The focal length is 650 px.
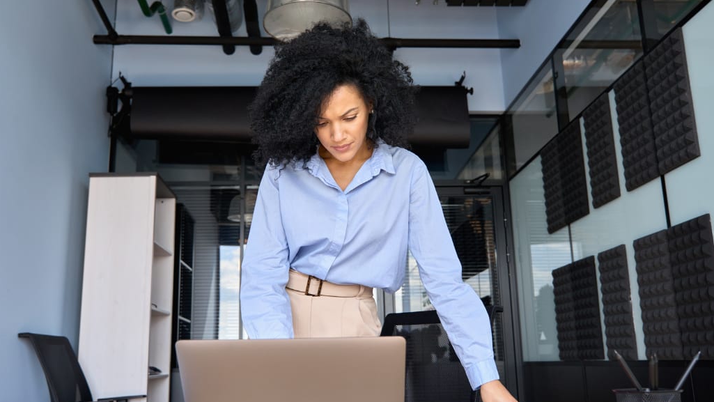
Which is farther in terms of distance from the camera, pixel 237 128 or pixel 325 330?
pixel 237 128

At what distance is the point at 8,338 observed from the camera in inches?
125

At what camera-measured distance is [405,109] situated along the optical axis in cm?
177

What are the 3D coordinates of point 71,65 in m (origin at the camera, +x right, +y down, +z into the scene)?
(-1.88, -0.90, 4.28)

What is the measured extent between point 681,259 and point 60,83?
3598 mm

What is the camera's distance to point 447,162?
5.52 metres

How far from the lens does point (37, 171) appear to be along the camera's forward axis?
362 centimetres

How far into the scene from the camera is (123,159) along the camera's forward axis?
5218 millimetres

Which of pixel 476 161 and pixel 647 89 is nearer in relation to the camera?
pixel 647 89

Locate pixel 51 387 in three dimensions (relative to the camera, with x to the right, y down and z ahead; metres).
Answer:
(-1.50, 0.91, 3.14)

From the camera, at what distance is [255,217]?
5.19 ft

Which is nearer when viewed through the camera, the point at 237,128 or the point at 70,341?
the point at 70,341

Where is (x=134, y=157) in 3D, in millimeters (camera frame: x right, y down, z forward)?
(-1825, -359, 5310)

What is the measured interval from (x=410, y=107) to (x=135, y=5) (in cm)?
433

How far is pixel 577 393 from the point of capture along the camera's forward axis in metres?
4.09

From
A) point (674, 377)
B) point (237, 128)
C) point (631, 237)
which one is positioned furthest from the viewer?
point (237, 128)

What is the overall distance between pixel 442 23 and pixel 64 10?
9.80 ft

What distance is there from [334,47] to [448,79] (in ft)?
13.2

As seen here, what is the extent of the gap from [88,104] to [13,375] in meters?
2.11

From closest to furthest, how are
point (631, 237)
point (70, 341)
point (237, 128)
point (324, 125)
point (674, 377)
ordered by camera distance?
1. point (324, 125)
2. point (674, 377)
3. point (631, 237)
4. point (70, 341)
5. point (237, 128)

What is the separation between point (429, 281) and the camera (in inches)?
58.2

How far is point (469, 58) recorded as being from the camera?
18.4ft

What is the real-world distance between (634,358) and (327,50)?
2.52 m
